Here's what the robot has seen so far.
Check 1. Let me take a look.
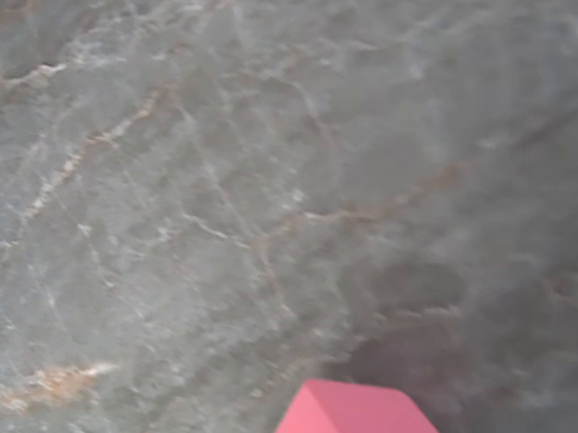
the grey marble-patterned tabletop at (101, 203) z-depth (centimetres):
14.4
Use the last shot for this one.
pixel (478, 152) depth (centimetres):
10.3
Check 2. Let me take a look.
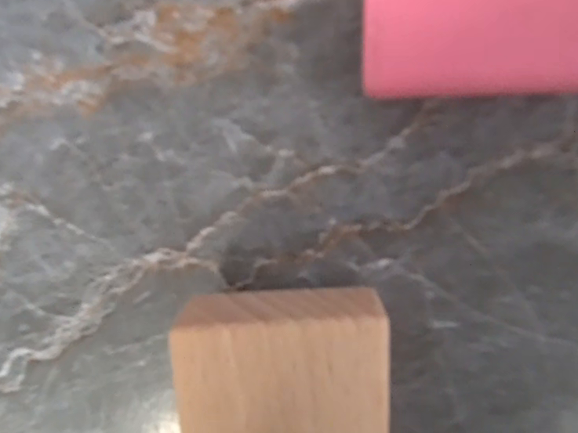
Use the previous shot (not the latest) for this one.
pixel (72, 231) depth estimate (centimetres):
14.9
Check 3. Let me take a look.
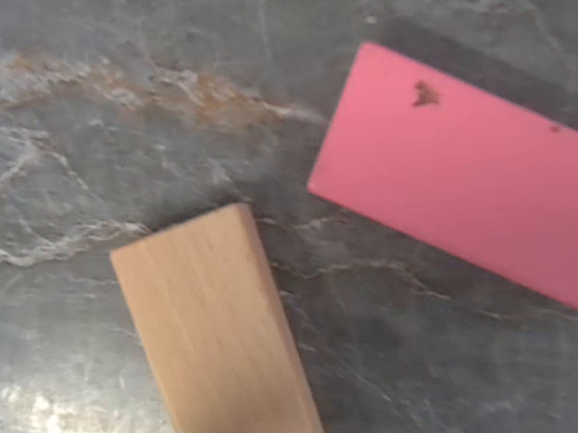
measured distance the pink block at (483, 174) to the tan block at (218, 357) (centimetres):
6.3
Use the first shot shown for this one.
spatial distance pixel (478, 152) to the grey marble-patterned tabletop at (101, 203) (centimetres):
9.6
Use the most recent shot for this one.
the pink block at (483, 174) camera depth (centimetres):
10.4
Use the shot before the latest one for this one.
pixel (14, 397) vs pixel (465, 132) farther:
pixel (14, 397)
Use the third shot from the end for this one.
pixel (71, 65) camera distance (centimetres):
14.7
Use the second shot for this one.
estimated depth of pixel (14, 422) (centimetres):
9.9
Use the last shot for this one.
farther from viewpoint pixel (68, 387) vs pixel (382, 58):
pixel (68, 387)
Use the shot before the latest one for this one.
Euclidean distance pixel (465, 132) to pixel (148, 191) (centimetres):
4.9
